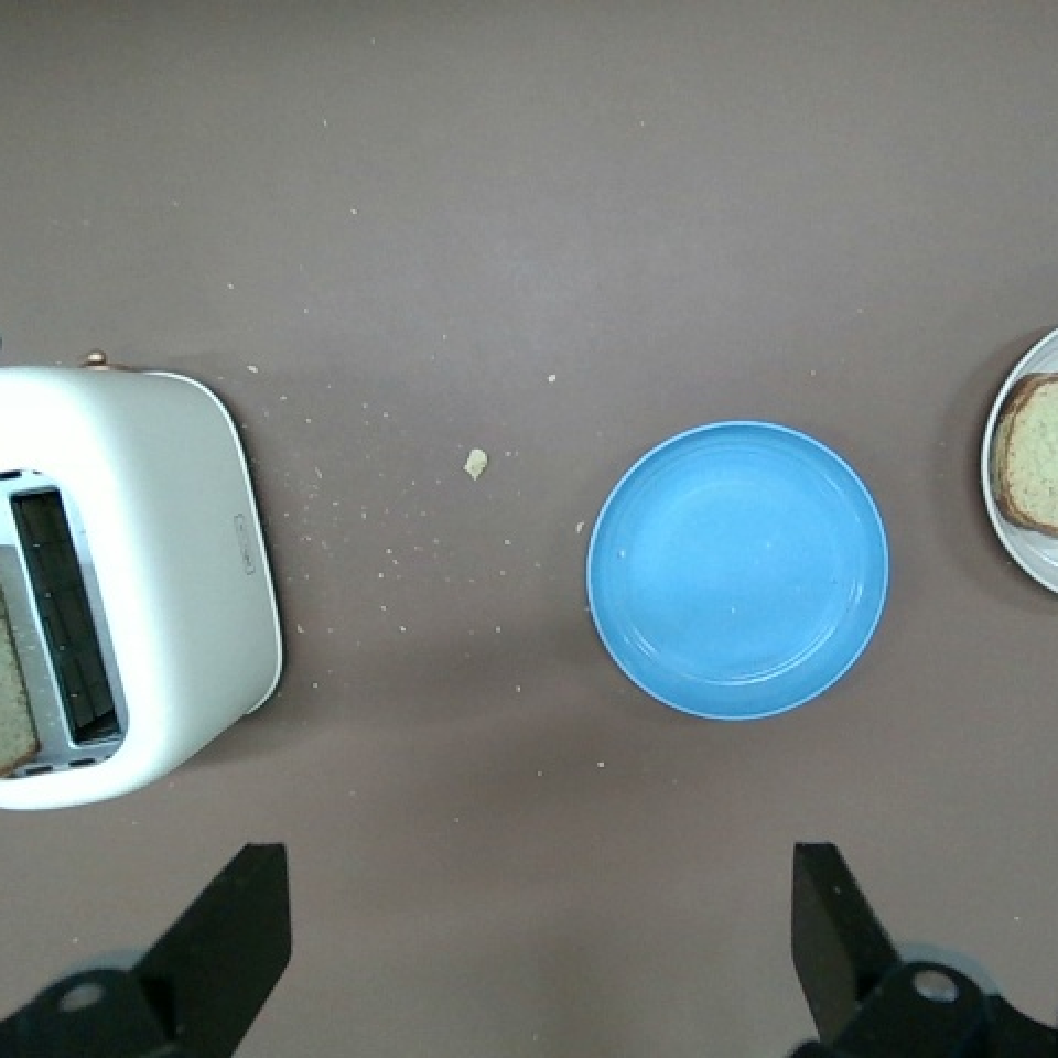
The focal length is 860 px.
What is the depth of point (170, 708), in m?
0.431
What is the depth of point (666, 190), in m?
0.551
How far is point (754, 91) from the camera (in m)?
0.544
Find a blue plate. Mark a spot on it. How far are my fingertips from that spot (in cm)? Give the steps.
Where the fingertips would meet: at (544, 861), depth ≈ 16.4 cm
Blue plate: at (739, 552), depth ≈ 57.9 cm
Forward = object depth - fingertip depth = 57.9 - 16.4 = 41.5 cm
Right of the fingertips ≈ 10.6 cm
Down from the fingertips ≈ -5.3 cm
Straight-line distance = √(forward² + right² + down²) = √(41.5² + 10.6² + (-5.3)²) = 43.2 cm
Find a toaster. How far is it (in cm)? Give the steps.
Pixel: (98, 474)
Opposite edges: (33, 366), (129, 790)
Size in the image = √((129 - 33)² + (790 - 366)²) = 435 px
Real size ≈ 21.4 cm
Depth = focal length × real size / size in the image = 860 × 21.4 / 435 = 42.3 cm
